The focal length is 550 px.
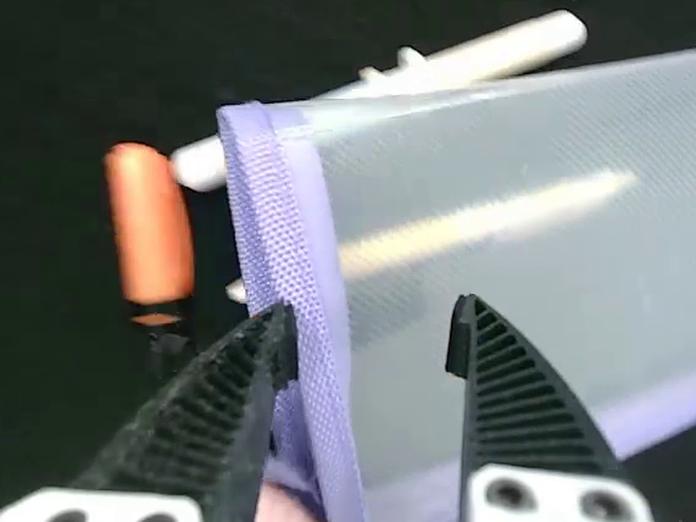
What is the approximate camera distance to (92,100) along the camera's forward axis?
15.5 cm

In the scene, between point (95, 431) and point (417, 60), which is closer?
point (95, 431)

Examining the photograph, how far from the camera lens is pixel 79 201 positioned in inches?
6.03

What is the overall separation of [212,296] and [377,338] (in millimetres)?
54

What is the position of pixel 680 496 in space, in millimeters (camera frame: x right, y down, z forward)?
(125, 89, 210)

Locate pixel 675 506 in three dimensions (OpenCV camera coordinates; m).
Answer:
(0.123, 0.092, 0.209)

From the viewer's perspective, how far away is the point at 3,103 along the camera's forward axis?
149mm

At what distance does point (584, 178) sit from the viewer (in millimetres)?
203

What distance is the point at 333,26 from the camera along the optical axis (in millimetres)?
178

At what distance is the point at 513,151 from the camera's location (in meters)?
0.19

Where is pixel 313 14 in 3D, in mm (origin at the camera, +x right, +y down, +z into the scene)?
(-11, -79, 176)

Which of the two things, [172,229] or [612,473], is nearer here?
[612,473]

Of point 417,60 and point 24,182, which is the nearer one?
point 24,182

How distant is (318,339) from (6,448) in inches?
3.54

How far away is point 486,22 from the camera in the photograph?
19.5 centimetres

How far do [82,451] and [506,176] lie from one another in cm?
15.7

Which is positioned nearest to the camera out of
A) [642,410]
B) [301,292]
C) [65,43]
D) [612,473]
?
[612,473]

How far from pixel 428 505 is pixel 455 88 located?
5.43 inches

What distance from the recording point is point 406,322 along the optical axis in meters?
0.18

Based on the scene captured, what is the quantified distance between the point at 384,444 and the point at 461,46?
13.7cm

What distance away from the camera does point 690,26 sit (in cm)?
22.4

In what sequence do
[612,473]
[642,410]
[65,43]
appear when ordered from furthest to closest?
[642,410]
[65,43]
[612,473]

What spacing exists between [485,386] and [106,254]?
0.360 ft
